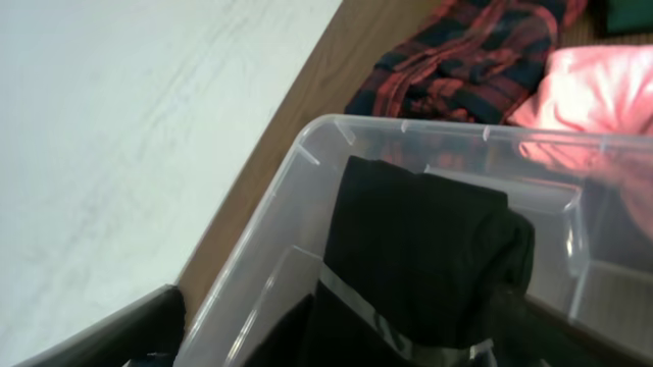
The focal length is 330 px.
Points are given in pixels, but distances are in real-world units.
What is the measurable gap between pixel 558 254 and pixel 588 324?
0.049m

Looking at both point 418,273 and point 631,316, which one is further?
point 631,316

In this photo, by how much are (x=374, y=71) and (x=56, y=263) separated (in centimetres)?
41.5

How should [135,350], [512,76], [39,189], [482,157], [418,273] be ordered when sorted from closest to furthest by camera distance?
[135,350], [418,273], [482,157], [512,76], [39,189]

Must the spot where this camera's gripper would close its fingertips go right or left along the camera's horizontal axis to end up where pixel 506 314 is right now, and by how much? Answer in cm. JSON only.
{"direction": "right", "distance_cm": 4.5}

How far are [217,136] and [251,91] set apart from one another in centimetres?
8.9

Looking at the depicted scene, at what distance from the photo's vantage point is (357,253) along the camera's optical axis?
0.203 metres

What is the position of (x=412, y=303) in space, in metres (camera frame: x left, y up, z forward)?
(-0.043, -0.062, 0.171)

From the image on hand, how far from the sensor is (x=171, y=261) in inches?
18.03

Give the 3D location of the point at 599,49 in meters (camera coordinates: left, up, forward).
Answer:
(-0.224, 0.112, 0.272)

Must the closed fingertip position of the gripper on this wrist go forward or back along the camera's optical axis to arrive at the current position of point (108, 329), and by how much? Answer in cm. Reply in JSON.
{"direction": "back", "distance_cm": 2.8}

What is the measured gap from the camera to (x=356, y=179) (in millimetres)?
217

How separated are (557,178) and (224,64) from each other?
1.410ft

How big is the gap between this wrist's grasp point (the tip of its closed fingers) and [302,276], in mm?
182

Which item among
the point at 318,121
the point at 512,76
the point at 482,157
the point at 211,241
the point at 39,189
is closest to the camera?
the point at 482,157

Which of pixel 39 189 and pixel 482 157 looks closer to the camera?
pixel 482 157

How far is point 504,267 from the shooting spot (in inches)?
5.99

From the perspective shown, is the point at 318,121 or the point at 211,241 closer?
the point at 318,121

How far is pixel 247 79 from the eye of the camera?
1.630ft

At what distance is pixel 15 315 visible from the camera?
34.4cm

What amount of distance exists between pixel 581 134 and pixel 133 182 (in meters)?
0.439

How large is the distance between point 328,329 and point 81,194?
12.75 inches

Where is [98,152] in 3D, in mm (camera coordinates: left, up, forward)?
(263, 36, 374)

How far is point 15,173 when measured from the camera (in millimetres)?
325

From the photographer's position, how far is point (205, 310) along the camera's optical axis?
0.219 meters

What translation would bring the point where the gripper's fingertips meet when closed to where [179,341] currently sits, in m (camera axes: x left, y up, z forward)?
(0.039, -0.008, -0.007)

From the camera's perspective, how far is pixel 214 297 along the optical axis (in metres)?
0.222
